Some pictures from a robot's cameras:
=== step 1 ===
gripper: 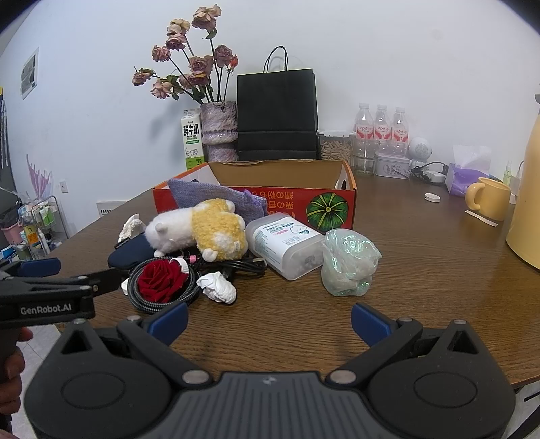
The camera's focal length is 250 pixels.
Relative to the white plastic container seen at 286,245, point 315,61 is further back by 0.414 meters.
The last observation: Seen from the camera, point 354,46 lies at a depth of 0.612 meters.
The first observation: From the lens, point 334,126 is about 0.776 meters away.
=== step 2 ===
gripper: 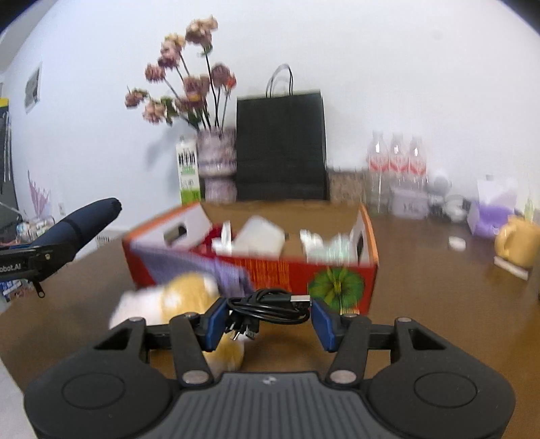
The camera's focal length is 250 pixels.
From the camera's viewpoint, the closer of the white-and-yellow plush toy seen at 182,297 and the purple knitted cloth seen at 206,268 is the white-and-yellow plush toy.
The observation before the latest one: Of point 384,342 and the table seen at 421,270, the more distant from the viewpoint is the table seen at 421,270.
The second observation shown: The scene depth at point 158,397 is 0.045 meters.
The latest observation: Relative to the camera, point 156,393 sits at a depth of 0.047 meters.
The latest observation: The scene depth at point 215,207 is 0.505 meters.
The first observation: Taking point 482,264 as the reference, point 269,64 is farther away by 0.445 meters.
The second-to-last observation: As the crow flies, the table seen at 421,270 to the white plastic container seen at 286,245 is 0.176 meters.
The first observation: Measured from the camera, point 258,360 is 0.186 meters away.
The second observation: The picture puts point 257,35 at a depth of 0.619 meters.
